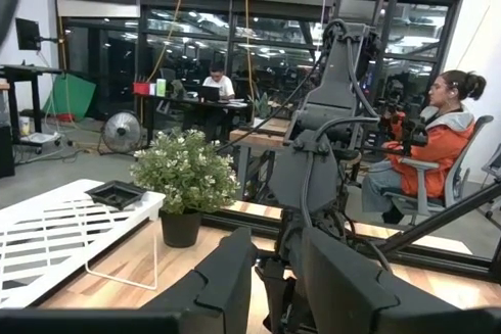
Question: Which way should the gripper drift, left or right, to steer clear of the black plate at <116, 194>?
[A] left [B] right
Answer: B

Question: Reading the photo left to right like a line of English text, do you come to the black plate at <116, 194> before or after the photo's centre?
[A] before [B] after
Answer: A

Question: To close up the packing gap between the gripper and the plant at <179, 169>, which direction should the plant be pushed, as seen from the camera, left or right?
[A] right [B] left
Answer: A

